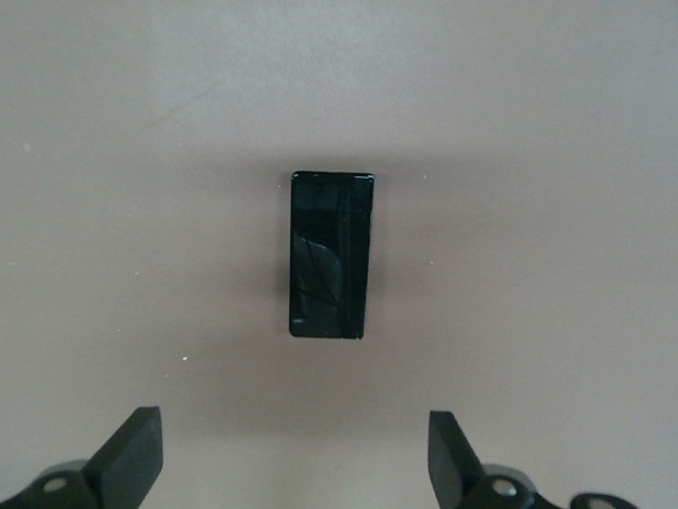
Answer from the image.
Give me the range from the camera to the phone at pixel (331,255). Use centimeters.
41.0
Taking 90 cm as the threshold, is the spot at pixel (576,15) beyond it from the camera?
nope
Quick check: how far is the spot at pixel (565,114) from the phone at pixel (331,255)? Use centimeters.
23.2
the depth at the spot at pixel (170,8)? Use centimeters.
34.8
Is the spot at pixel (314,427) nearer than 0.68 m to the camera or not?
yep
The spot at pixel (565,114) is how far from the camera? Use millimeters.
386
